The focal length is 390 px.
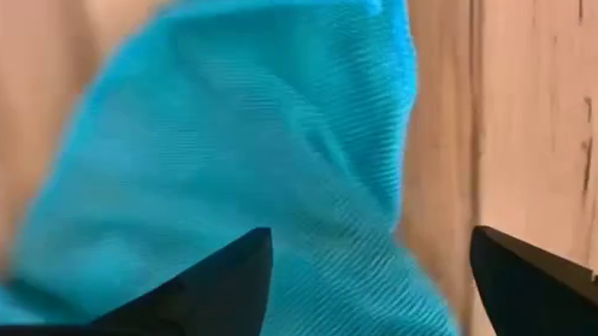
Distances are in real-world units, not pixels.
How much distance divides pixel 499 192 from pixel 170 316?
0.367 ft

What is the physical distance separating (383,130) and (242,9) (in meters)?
0.059

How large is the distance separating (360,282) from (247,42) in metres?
0.088

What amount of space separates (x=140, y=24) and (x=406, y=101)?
3.86 inches

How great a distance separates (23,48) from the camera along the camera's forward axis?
163mm

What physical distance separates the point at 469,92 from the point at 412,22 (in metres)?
0.029

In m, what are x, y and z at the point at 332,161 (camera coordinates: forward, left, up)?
(0.133, -0.012, 0.002)

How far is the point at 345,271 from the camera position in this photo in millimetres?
130

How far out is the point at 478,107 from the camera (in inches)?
4.77

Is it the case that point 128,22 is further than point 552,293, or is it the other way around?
point 128,22

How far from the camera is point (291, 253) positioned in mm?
138

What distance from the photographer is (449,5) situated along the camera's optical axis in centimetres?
11.4

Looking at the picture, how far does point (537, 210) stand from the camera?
0.413ft

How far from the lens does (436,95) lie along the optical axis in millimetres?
124

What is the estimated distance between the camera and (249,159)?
144 mm

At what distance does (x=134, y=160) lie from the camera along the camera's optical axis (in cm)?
16.1

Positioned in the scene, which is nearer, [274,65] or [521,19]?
[521,19]

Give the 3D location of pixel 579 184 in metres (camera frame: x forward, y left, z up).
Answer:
(0.119, -0.092, -0.005)

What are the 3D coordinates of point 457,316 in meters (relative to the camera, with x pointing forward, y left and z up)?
(0.149, -0.063, -0.059)

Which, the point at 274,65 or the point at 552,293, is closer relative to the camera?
the point at 552,293

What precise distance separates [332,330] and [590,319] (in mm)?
86

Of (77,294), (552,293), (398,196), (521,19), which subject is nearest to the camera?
(552,293)

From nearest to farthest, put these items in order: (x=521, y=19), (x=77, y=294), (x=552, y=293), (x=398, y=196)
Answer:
(x=552, y=293)
(x=521, y=19)
(x=398, y=196)
(x=77, y=294)
